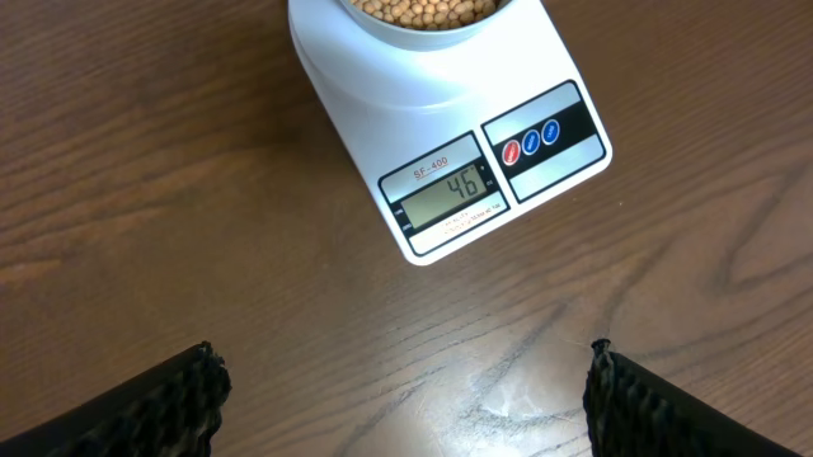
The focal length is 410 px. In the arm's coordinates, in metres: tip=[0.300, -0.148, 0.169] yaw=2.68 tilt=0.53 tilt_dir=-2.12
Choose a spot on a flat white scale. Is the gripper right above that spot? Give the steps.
Flat white scale: at (381, 116)
Where the gripper would land: (393, 299)
Offset right in the picture ≈ -0.009 m
Offset up in the picture ≈ 0.113 m
Picture right, in the arm's axes = (cos(yaw), sin(yaw)) = (cos(2.68), sin(2.68)) = (-0.895, 0.445)
Picture up, in the arm's axes = (-sin(yaw), cos(yaw)) = (-0.445, -0.895)
Move = offset right · picture right + offset up · picture up = -0.009 · (-0.895, 0.445) + 0.113 · (-0.445, -0.895) = (-0.042, -0.105) m
Target = tip + move = (0.300, -0.148) + (-0.042, -0.105) = (0.258, -0.253) m
Distance to move = √((-0.042)² + (-0.105)²) = 0.113 m
Lined up (within 0.02 m)? 0.113 ≥ 0.02, so no
